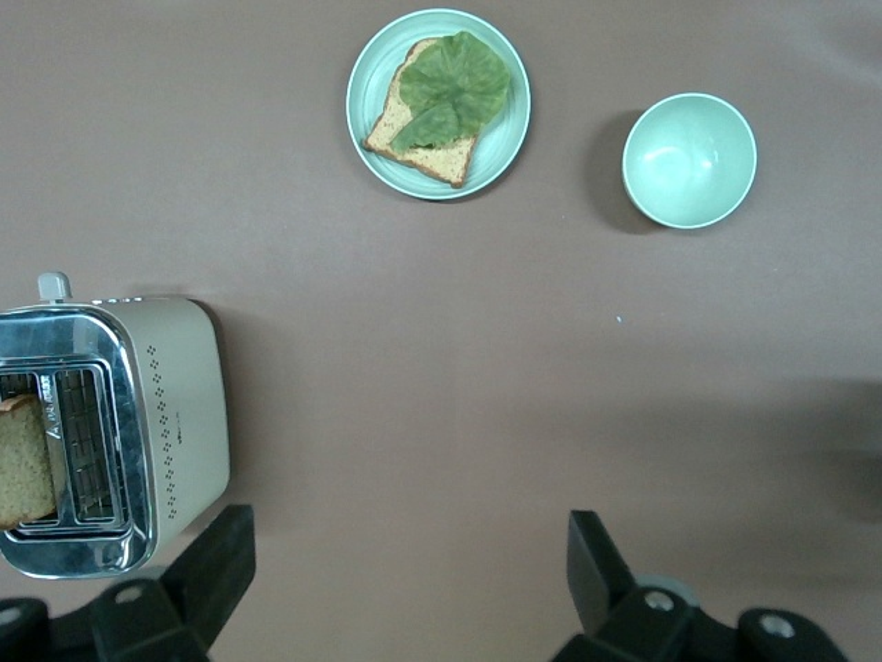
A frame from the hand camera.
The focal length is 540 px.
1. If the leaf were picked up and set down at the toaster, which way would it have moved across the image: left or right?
left
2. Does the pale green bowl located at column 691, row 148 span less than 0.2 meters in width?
yes
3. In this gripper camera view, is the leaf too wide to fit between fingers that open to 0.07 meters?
yes
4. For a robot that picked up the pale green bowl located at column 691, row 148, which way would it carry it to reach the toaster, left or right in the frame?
left
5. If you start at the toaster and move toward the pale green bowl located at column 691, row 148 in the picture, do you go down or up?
up
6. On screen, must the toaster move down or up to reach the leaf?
up
